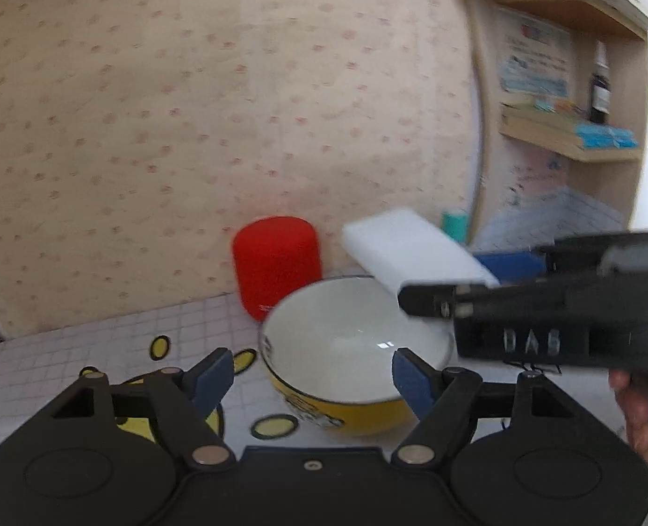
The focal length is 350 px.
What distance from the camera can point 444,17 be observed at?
25.8 centimetres

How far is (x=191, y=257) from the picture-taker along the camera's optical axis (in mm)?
313

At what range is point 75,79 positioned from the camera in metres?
0.194

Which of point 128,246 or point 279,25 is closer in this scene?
point 279,25

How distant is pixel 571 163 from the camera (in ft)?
1.203

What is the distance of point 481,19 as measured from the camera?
254 mm

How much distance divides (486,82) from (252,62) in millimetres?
226

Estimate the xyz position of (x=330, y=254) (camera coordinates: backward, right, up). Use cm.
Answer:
(-35.9, 0.6, 0.8)

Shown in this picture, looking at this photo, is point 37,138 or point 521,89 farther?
point 521,89

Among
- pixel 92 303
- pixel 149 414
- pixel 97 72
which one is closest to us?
pixel 149 414

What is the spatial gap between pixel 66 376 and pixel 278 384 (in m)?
0.220

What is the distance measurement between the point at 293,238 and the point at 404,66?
0.188 metres

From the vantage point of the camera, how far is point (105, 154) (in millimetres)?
237

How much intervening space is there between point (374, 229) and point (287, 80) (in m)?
0.148

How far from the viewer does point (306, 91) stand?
26.8 centimetres

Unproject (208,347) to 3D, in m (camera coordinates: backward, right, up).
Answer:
(-0.274, -0.097, -0.071)

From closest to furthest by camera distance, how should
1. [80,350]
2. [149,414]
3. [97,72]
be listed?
[149,414], [97,72], [80,350]

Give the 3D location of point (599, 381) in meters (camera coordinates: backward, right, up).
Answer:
(-0.200, 0.220, -0.092)

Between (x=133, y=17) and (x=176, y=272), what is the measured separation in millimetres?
238

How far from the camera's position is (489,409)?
0.248ft

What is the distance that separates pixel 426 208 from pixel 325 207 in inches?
4.53

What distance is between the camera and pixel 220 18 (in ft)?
0.698

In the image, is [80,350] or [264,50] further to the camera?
[80,350]
